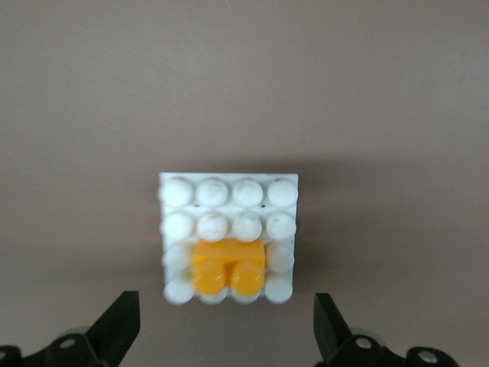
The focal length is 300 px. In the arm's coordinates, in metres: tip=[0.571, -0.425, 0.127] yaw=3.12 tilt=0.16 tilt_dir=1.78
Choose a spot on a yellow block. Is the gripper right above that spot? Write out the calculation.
Yellow block: pixel (231, 263)
Spot straight below the gripper: (231, 221)
Offset right in the picture ≈ 0.000 m
Offset up in the picture ≈ -0.024 m
Picture right, in the arm's axes = (cos(yaw), sin(yaw)) = (cos(3.12), sin(3.12)) = (-1.000, 0.022)
Picture up, in the arm's axes = (-sin(yaw), cos(yaw)) = (-0.022, -1.000)
Move = offset right × picture right + offset up × picture up = 0.000 × (-1.000, 0.022) + (-0.024) × (-0.022, -1.000) = (0.001, 0.024) m
New position = tip + move = (0.571, -0.425) + (0.001, 0.024) = (0.572, -0.401) m
Distance to move = √(0.001² + 0.024²) = 0.024 m
Lined up (within 0.02 m)? 0.024 ≥ 0.02, so no
